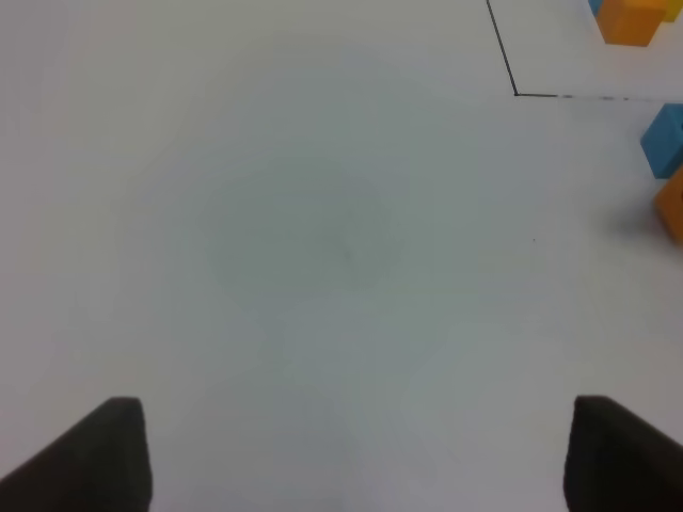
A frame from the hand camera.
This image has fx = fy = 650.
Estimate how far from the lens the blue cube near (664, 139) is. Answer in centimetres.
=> Around 47.2 centimetres.
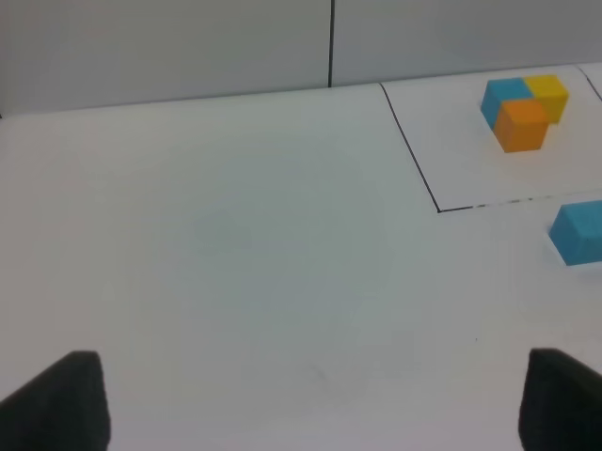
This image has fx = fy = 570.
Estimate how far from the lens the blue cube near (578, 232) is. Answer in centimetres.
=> Around 48.9 centimetres.
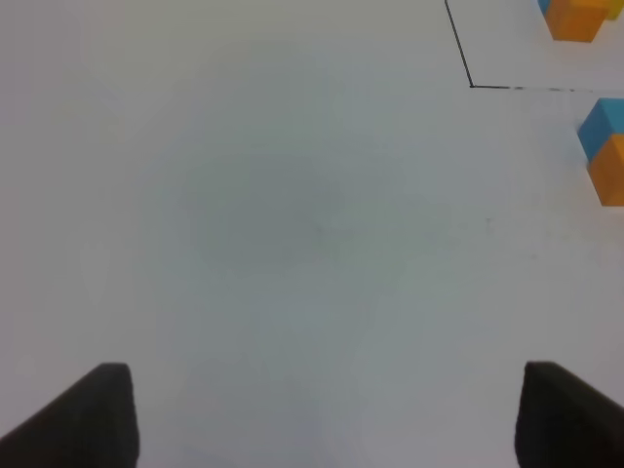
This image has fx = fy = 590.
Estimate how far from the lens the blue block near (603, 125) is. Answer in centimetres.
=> Around 47.6 centimetres.
